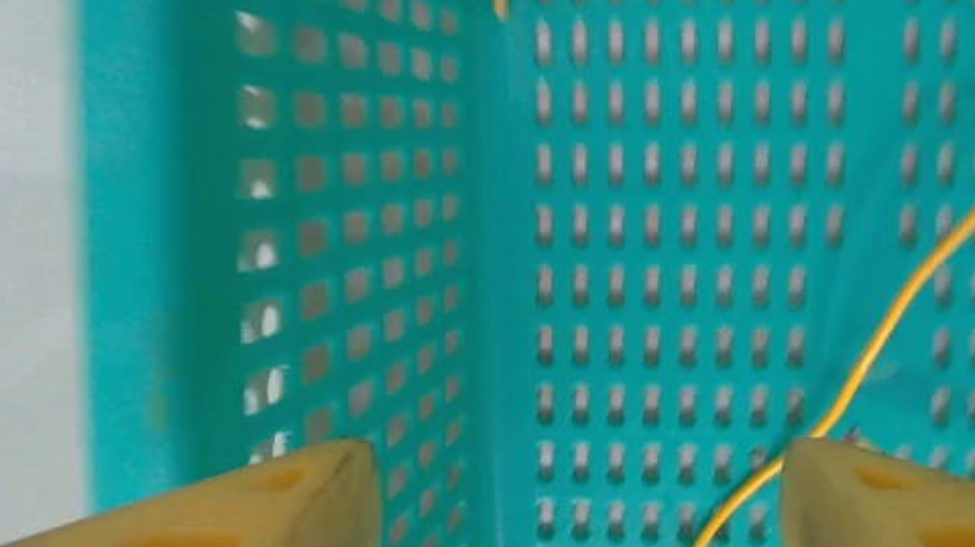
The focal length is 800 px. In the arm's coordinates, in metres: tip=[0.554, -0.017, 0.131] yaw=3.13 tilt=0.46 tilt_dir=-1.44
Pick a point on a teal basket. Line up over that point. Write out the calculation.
Teal basket: pixel (572, 253)
Going straight down, the gripper lands at: (608, 318)
Error right in the picture ≈ -0.009 m
Error up in the picture ≈ 0.017 m
Picture right, in the arm's axes = (cos(yaw), sin(yaw)) = (cos(3.13), sin(3.13)) = (-1.000, 0.012)
Picture up, in the arm's axes = (-sin(yaw), cos(yaw)) = (-0.012, -1.000)
Move = error right × picture right + error up × picture up = -0.009 × (-1.000, 0.012) + 0.017 × (-0.012, -1.000) = (0.009, -0.017) m
Goal = tip + move = (0.554, -0.017) + (0.009, -0.017) = (0.563, -0.034) m
Length of the move = √(0.009² + (-0.017)²) = 0.019 m
Lined up to begin with (within 0.02 m)? 0.019 < 0.02, so yes
